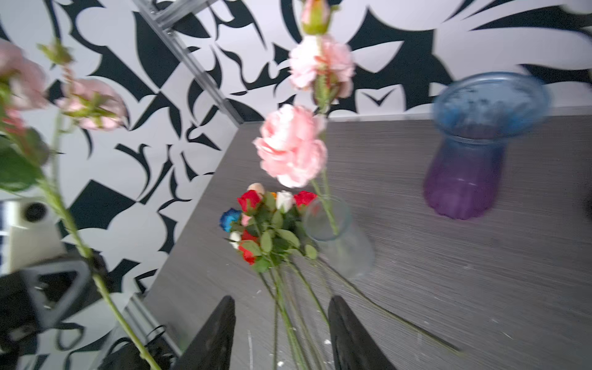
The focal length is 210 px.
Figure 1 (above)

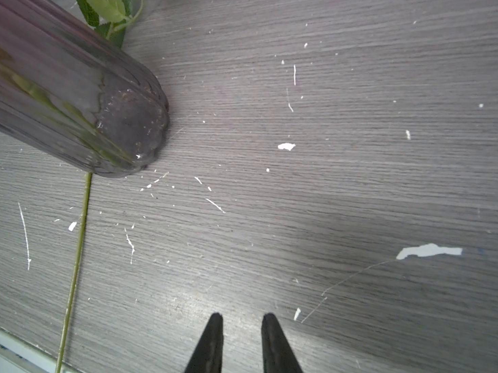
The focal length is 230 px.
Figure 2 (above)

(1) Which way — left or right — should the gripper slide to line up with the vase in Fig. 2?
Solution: left
